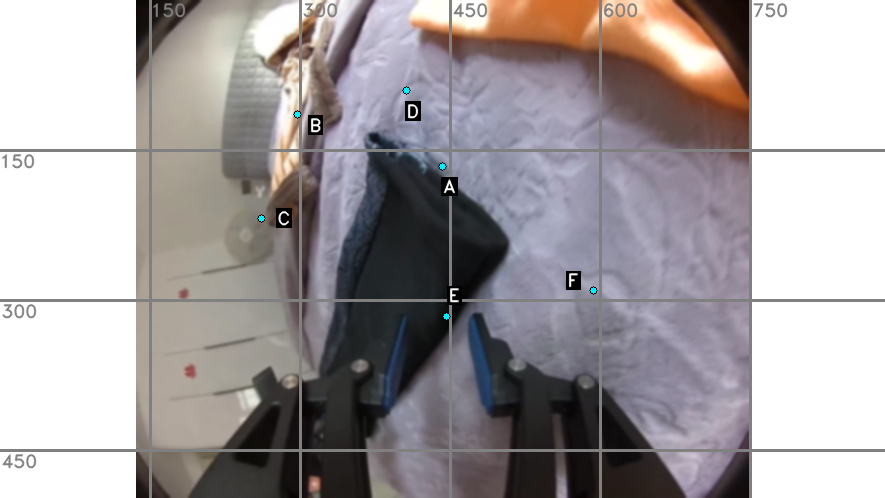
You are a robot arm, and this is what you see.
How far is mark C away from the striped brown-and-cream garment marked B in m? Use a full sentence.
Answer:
The segment joining mark C and the striped brown-and-cream garment marked B has a length of 1.352 meters.
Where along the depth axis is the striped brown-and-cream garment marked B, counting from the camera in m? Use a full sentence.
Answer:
The striped brown-and-cream garment marked B lies at roughly 0.280 meters from the camera.
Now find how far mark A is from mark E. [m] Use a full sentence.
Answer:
Mark E and mark A sit about 0.083 meters from each other.
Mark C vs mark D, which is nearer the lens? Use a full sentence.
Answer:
Looking at mark C and mark D, what sits nearer the lens is mark D.
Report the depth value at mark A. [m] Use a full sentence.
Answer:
Along the camera's viewing axis, mark A is 0.123 meters out.
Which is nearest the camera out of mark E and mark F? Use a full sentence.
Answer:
Mark E and mark F differ in depth, and the closer of them is mark F.
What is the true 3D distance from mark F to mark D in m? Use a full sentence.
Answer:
Going straight from mark F to mark D covers 0.161 meters.
